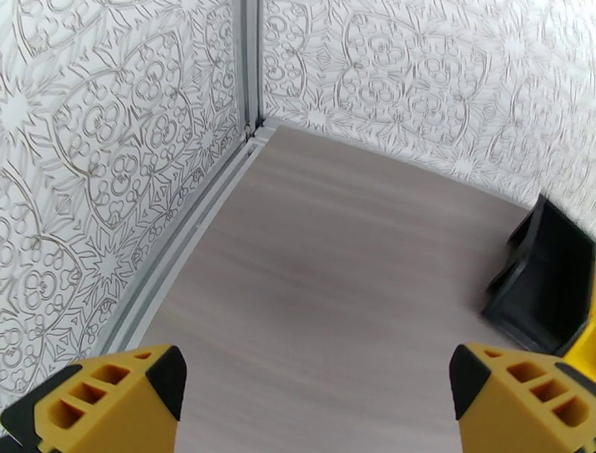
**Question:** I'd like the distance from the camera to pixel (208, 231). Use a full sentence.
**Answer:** From the lens, pixel (208, 231) is about 33.2 cm away.

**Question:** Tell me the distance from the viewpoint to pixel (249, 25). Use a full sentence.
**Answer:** The distance between the lens and pixel (249, 25) is 37.4 cm.

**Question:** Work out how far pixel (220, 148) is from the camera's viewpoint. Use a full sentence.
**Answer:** The depth of pixel (220, 148) is 45.8 cm.

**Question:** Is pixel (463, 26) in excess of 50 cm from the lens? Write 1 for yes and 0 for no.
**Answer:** 0

